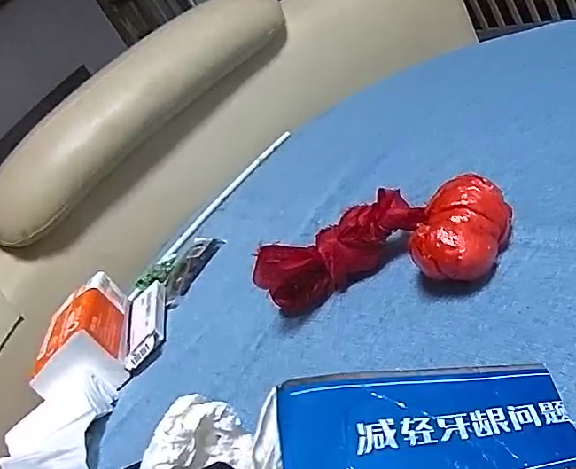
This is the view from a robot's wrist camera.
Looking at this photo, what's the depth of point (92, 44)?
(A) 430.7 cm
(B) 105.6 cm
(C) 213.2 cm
A

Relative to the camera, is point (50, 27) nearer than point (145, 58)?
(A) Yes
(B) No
B

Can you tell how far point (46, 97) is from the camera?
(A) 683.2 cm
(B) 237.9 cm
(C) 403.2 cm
C

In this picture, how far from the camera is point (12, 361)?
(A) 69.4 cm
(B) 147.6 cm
A

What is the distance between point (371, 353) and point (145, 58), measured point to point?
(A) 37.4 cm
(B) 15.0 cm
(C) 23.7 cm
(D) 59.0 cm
D

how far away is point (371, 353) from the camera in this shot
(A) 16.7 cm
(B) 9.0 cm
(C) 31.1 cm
C

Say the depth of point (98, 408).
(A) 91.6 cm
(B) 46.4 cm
B

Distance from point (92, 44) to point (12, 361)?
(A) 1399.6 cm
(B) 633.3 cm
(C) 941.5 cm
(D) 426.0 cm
D

